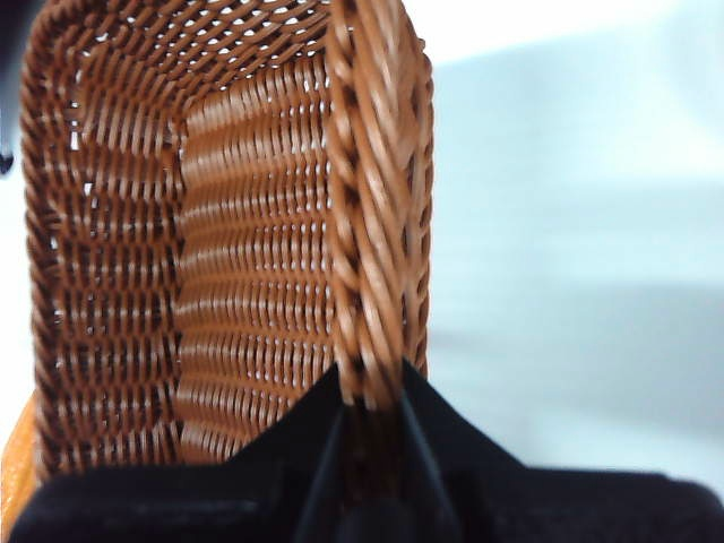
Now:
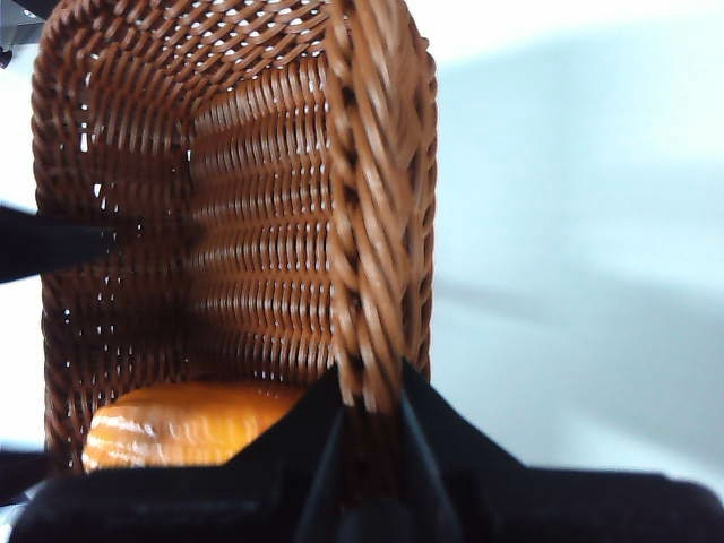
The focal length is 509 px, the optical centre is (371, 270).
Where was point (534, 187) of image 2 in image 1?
hidden
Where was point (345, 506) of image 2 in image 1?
on the gripper
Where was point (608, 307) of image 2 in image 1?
hidden
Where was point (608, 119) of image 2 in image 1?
hidden
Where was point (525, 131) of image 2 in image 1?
hidden
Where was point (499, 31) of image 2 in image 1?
hidden
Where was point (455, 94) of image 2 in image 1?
hidden
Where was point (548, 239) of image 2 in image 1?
hidden
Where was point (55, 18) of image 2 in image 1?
moved
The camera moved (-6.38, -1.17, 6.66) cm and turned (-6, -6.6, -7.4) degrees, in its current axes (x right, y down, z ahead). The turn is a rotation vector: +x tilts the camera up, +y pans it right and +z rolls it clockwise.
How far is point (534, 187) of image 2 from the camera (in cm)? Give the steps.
In image 1: hidden, so can't triangulate
Depth ≈ 27.1 cm
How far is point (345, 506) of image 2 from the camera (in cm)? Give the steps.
In image 1: it moves with the camera, so can't triangulate
Depth ≈ 11.2 cm
